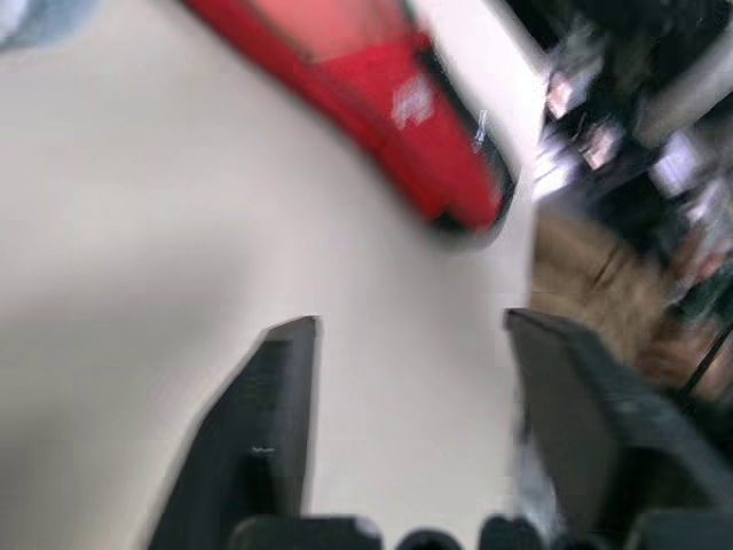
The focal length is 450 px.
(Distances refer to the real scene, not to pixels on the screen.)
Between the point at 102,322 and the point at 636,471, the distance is 12.3 cm.
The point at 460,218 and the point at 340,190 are 6.8 cm apart.
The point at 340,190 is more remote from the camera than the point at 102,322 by 8.2 cm.
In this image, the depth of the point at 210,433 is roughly 6.2 cm.
